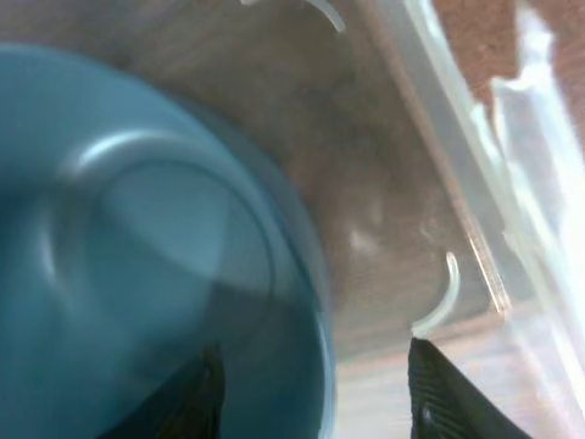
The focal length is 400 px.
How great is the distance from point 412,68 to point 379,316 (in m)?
0.100

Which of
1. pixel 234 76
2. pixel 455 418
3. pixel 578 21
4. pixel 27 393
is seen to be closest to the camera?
pixel 455 418

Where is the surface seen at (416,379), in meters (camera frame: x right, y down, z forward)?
(0.027, 0.035, 0.085)

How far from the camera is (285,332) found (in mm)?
177

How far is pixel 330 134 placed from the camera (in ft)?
0.495

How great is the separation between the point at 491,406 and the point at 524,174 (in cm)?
10.0

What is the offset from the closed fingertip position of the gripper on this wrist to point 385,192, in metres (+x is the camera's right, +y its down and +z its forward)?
(0.033, -0.045, 0.057)

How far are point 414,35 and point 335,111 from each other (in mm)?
37

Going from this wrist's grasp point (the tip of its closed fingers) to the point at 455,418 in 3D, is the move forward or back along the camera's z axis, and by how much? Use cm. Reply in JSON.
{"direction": "back", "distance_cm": 3.2}

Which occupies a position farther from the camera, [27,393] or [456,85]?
[27,393]

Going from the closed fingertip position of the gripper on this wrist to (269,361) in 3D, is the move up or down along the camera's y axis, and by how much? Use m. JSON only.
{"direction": "down", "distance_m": 0.029}

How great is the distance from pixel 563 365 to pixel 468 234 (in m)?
0.068

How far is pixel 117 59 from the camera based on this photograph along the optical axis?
16.6 cm

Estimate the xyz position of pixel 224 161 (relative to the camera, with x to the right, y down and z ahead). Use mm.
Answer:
(-27, -24, 162)

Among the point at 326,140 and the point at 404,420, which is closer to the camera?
the point at 326,140

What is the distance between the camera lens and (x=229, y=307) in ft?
0.614

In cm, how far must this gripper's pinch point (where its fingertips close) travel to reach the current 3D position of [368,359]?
9.4

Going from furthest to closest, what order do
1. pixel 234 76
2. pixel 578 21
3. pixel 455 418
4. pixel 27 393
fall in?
1. pixel 27 393
2. pixel 234 76
3. pixel 578 21
4. pixel 455 418

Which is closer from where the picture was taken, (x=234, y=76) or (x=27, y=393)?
(x=234, y=76)

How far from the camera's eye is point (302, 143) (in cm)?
15.5

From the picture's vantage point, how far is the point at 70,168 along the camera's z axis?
180 millimetres

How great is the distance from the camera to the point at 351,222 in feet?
0.524

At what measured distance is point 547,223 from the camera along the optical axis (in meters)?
0.139

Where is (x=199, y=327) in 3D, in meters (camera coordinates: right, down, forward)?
(-0.045, 0.052, 0.193)

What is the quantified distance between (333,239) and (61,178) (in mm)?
125

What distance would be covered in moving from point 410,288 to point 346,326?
0.034m

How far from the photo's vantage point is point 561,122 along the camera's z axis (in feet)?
0.419
